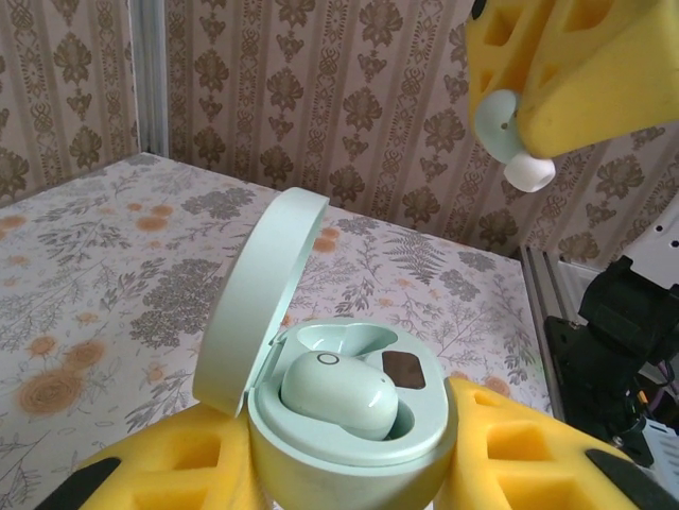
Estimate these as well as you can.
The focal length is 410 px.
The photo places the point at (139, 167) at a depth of 71.1 cm.
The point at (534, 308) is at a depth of 57.0 cm.
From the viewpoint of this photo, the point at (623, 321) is 38.2 cm away.
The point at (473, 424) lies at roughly 7.0 cm from the camera.
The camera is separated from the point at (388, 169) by 73.1 cm.
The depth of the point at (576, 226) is 69.1 cm.
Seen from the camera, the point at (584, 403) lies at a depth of 42.2 cm.
